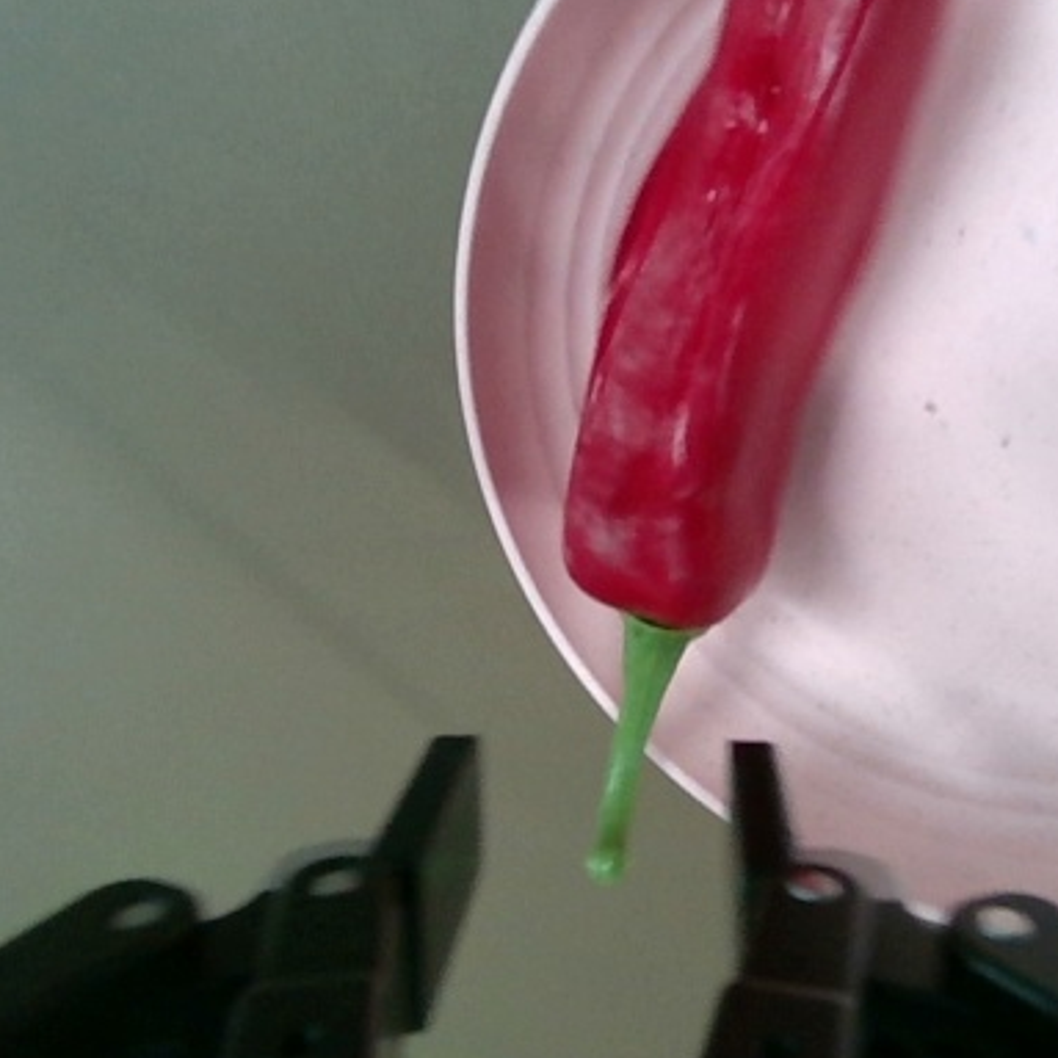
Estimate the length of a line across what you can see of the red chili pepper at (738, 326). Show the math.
True span ≈ 3.8 cm
Edges: (609, 285), (825, 355)
Span in the image = sqrt((825 - 609)^2 + (355 - 285)^2) = 227 px
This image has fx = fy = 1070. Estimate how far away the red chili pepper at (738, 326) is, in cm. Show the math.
Distance = focal length * true span / span in the image = 1070 * 3.8 / 227 = 17.9 cm
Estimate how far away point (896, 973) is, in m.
0.109
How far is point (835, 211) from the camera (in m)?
0.164
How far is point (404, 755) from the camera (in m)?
0.283
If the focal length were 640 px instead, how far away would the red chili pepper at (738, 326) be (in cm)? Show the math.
Distance = focal length * true span / span in the image = 640 * 3.8 / 227 = 10.7 cm
